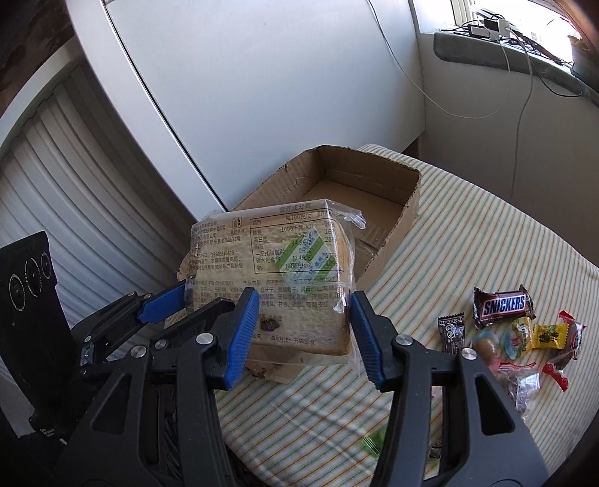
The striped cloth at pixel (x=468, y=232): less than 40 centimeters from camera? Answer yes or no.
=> yes
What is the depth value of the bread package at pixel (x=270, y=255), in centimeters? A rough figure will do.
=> 12 centimeters
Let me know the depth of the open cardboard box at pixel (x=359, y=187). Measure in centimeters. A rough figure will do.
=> 31 centimeters
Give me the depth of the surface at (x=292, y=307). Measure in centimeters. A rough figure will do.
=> 11 centimeters
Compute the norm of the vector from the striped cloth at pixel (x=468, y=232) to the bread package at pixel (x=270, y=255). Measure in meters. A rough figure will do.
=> 0.24 meters
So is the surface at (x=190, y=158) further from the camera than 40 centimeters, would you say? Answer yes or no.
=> no
